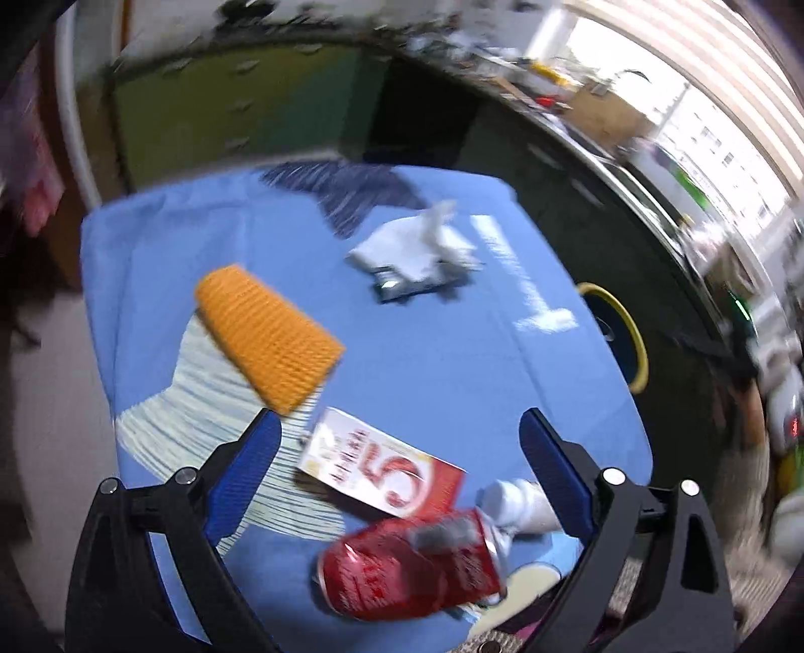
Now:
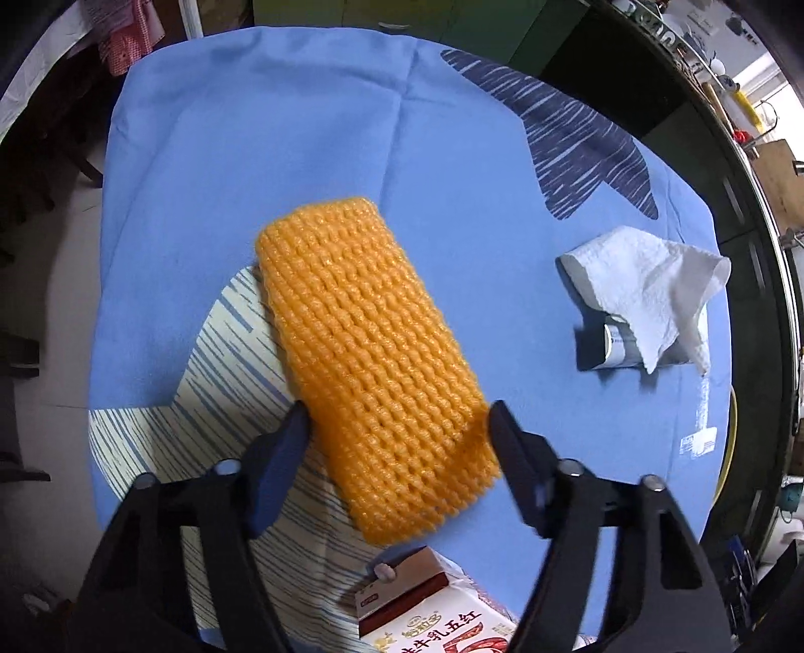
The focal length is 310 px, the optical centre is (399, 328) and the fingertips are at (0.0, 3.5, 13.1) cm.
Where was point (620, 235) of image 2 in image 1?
[383, 227]
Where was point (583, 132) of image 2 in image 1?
[354, 184]
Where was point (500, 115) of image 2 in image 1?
[299, 199]
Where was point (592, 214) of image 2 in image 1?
[369, 225]
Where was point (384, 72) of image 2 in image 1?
[233, 200]
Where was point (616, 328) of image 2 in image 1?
[386, 272]
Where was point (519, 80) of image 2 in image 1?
[308, 171]
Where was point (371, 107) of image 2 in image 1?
[232, 220]
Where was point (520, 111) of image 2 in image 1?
[311, 190]
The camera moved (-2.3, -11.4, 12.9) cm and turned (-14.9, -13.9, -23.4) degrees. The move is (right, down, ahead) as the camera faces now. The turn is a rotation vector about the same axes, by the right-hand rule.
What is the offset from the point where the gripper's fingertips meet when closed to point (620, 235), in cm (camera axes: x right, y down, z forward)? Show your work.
Same point in image 1: (383, 227)
Lens distortion: too large to triangulate
Depth by eye: about 15.5 cm
Right of the camera: about 14.2 cm
Down from the camera: about -6.0 cm
Offset = (right, down, depth) - fingertips = (14.2, -6.0, 15.5) - (0.0, 3.5, 13.1) = (14.2, -9.5, 2.4) cm
Would closing now pinch that exact spot? no
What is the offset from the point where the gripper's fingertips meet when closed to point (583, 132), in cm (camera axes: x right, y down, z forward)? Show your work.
Same point in image 1: (354, 184)
Lens distortion: too large to triangulate
Depth by eye: about 17.6 cm
Right of the camera: about 14.6 cm
Down from the camera: about -15.6 cm
Offset = (right, down, depth) - fingertips = (14.6, -15.6, 17.6) - (0.0, 3.5, 13.1) = (14.6, -19.1, 4.5) cm
Would closing now pinch that exact spot? no
